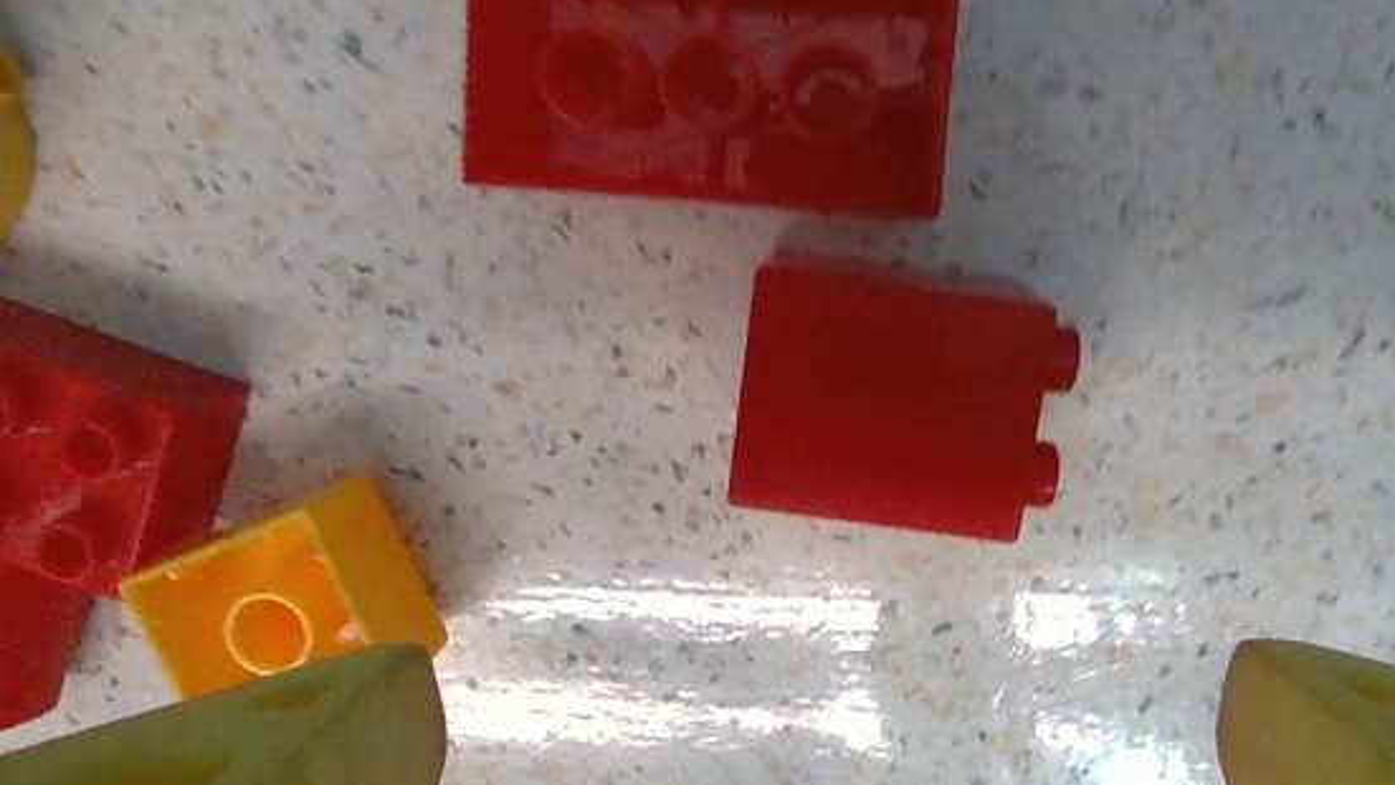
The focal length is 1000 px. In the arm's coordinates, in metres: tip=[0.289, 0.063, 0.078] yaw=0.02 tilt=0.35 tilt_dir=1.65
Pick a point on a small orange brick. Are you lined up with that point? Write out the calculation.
Small orange brick: pixel (282, 596)
Spot straight below the gripper: (834, 496)
Gap right in the image: about -0.079 m
Gap up in the image: about -0.008 m
Image right, in the arm's axes = (cos(yaw), sin(yaw)) = (cos(0.02), sin(0.02)) = (1.000, 0.020)
Image up, in the arm's axes = (-sin(yaw), cos(yaw)) = (-0.020, 1.000)
Move = gap right * image right + gap up * image up = -0.079 * (1.000, 0.020) + (-0.008) * (-0.020, 1.000) = (-0.079, -0.010) m
Target = tip + move = (0.289, 0.063) + (-0.079, -0.010) = (0.210, 0.053) m
Length of the move = sqrt((-0.079)^2 + (-0.010)^2) = 0.080 m
Lined up (within 0.02 m)? 0.080 >= 0.02, so no
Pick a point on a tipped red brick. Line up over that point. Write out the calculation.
Tipped red brick: pixel (887, 396)
Spot straight below the gripper: (834, 496)
Gap right in the image: about 0.007 m
Gap up in the image: about 0.022 m
Image right, in the arm's axes = (cos(yaw), sin(yaw)) = (cos(0.02), sin(0.02)) = (1.000, 0.020)
Image up, in the arm's axes = (-sin(yaw), cos(yaw)) = (-0.020, 1.000)
Move = gap right * image right + gap up * image up = 0.007 * (1.000, 0.020) + 0.022 * (-0.020, 1.000) = (0.007, 0.022) m
Target = tip + move = (0.289, 0.063) + (0.007, 0.022) = (0.296, 0.085) m
Length of the move = sqrt(0.007^2 + 0.022^2) = 0.023 m
Lined up already (within 0.02 m)? 0.023 >= 0.02, so no
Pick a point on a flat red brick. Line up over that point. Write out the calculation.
Flat red brick: pixel (710, 79)
Spot straight below the gripper: (834, 496)
Gap right in the image: about -0.015 m
Gap up in the image: about 0.063 m
Image right, in the arm's axes = (cos(yaw), sin(yaw)) = (cos(0.02), sin(0.02)) = (1.000, 0.020)
Image up, in the arm's axes = (-sin(yaw), cos(yaw)) = (-0.020, 1.000)
Move = gap right * image right + gap up * image up = -0.015 * (1.000, 0.020) + 0.063 * (-0.020, 1.000) = (-0.016, 0.063) m
Target = tip + move = (0.289, 0.063) + (-0.016, 0.063) = (0.273, 0.126) m
Length of the move = sqrt((-0.016)^2 + 0.063^2) = 0.065 m
Lined up already (within 0.02 m)? 0.065 >= 0.02, so no
